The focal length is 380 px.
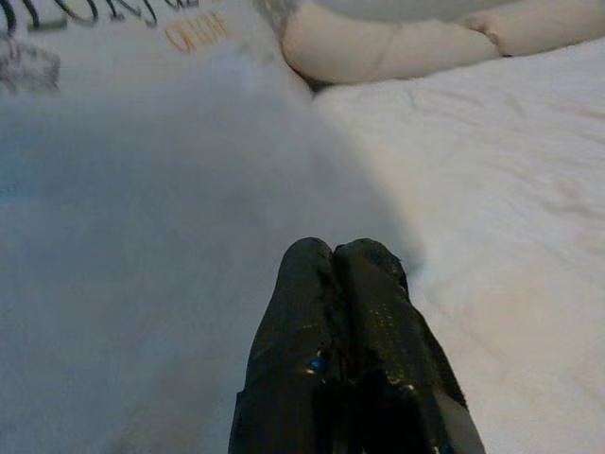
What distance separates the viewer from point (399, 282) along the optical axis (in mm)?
80

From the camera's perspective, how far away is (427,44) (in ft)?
3.02

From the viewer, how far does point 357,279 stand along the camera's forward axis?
0.244 feet

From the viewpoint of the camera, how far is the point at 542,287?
0.32 metres

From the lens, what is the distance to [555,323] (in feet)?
0.94

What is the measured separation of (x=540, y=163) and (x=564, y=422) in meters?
0.37

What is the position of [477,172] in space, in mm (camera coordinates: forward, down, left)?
(506, -67, -232)

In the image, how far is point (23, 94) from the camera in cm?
31.1

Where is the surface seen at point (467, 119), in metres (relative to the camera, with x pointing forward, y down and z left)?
(0.672, -0.181, -0.290)

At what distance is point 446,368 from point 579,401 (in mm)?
244

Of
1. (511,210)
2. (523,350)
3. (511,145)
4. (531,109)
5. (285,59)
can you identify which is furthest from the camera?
(285,59)

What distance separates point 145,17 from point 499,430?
54.2cm

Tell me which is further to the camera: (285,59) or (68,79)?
(285,59)

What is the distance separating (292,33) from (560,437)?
94.0cm

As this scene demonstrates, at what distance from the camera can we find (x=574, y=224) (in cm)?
38.3

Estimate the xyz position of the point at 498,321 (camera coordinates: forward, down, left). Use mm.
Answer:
(298, 76, -153)

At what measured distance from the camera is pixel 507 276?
33.7cm

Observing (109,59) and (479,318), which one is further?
(109,59)

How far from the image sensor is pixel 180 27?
522mm

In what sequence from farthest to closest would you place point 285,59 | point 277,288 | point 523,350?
point 285,59
point 523,350
point 277,288

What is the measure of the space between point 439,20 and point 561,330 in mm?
943

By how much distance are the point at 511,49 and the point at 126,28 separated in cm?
85.7

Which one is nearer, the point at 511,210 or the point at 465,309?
the point at 465,309
